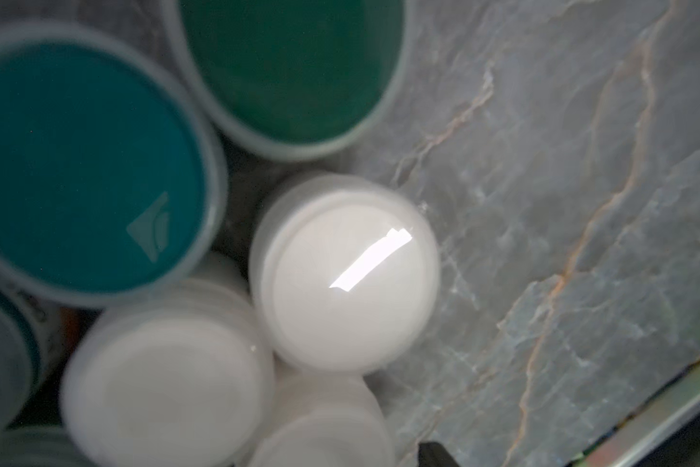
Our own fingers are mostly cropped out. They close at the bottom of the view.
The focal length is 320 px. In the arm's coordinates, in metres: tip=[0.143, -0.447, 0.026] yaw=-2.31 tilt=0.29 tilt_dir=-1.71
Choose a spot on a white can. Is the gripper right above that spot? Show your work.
White can: at (168, 373)
Where the gripper would land: (313, 431)
Offset right in the picture ~ -0.031 m
Offset up in the picture ~ 0.047 m
Picture right, in the arm's axes = (cos(yaw), sin(yaw)) = (cos(-2.31), sin(-2.31)) = (-0.674, -0.739)
Picture up, in the arm's axes = (-sin(yaw), cos(yaw)) = (0.739, -0.674)
Move = offset right * picture right + offset up * picture up = -0.031 * (-0.674, -0.739) + 0.047 * (0.739, -0.674) = (0.056, -0.009) m
New position = tip + move = (0.143, -0.447) + (0.056, -0.009) = (0.199, -0.456) m
Length of the move = sqrt(0.056**2 + (-0.009)**2) = 0.057 m
Lined up (within 0.02 m)? 0.057 >= 0.02, so no
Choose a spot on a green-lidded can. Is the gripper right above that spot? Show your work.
Green-lidded can: at (78, 174)
Where the gripper would land: (313, 431)
Offset right in the picture ~ -0.037 m
Offset up in the picture ~ 0.076 m
Picture right, in the arm's axes = (cos(yaw), sin(yaw)) = (cos(-2.31), sin(-2.31)) = (-0.674, -0.739)
Picture up, in the arm's axes = (-sin(yaw), cos(yaw)) = (0.739, -0.674)
Move = offset right * picture right + offset up * picture up = -0.037 * (-0.674, -0.739) + 0.076 * (0.739, -0.674) = (0.081, -0.024) m
New position = tip + move = (0.143, -0.447) + (0.081, -0.024) = (0.224, -0.471) m
Length of the move = sqrt(0.081**2 + (-0.024)**2) = 0.084 m
Lined up (within 0.02 m)? 0.084 >= 0.02, so no
